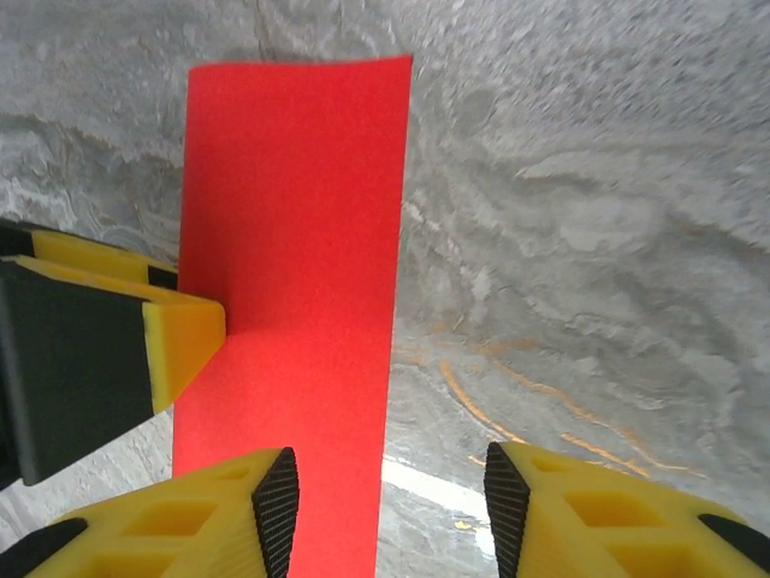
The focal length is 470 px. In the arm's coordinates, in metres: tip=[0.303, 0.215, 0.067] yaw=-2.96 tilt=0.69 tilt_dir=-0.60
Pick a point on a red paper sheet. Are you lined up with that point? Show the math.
Red paper sheet: pixel (295, 147)
Spot straight below the gripper: (482, 410)
Offset right in the picture: about -0.065 m
Offset up in the picture: about 0.089 m
Picture right, in the arm's axes = (cos(yaw), sin(yaw)) = (cos(-2.96), sin(-2.96)) = (-0.984, -0.181)
Picture up, in the arm's axes = (-sin(yaw), cos(yaw)) = (0.181, -0.984)
Move = offset right * picture right + offset up * picture up = -0.065 * (-0.984, -0.181) + 0.089 * (0.181, -0.984) = (0.080, -0.076) m
Goal = tip + move = (0.303, 0.215) + (0.080, -0.076) = (0.383, 0.139) m
Length of the move = sqrt(0.080^2 + (-0.076)^2) = 0.110 m
Lined up (within 0.02 m)? 0.110 >= 0.02, so no
